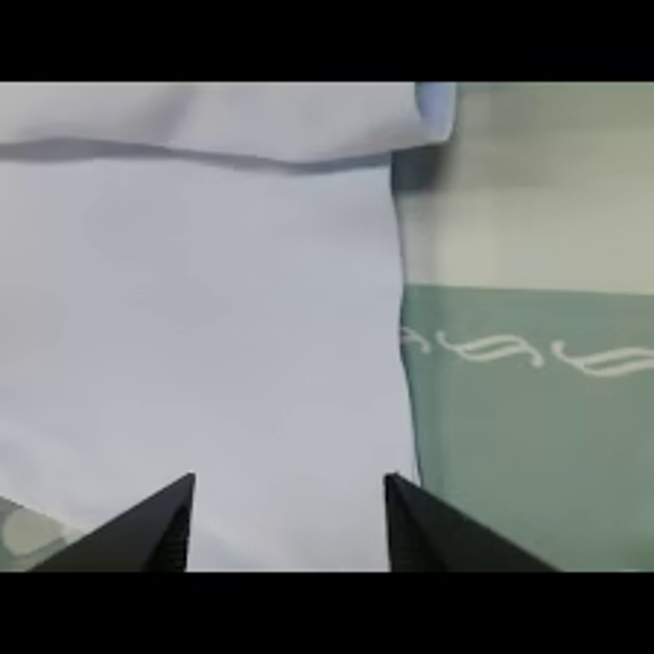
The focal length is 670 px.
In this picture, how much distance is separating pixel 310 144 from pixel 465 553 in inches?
5.09

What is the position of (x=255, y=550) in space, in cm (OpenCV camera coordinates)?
(-1.3, 8.8, 31.6)

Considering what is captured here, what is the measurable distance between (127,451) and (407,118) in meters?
0.23

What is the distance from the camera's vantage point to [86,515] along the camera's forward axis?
0.39m

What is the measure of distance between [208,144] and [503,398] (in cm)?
12.9

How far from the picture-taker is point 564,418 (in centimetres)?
20.2

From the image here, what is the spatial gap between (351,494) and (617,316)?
4.84 inches

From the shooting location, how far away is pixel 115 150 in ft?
0.83

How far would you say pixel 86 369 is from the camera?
1.083 ft

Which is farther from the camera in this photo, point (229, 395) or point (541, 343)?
point (229, 395)

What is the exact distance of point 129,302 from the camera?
292mm

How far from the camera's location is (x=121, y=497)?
1.209ft

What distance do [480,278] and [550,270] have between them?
0.02m

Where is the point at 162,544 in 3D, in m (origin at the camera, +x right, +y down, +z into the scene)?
(-0.029, 0.043, 0.158)

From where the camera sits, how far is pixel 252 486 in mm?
296

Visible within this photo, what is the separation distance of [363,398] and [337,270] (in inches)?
1.91

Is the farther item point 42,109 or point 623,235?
point 42,109

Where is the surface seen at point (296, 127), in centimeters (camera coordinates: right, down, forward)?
(0.4, -7.3, 20.6)

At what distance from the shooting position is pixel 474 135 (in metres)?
0.18

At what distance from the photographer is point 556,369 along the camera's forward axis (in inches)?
7.75
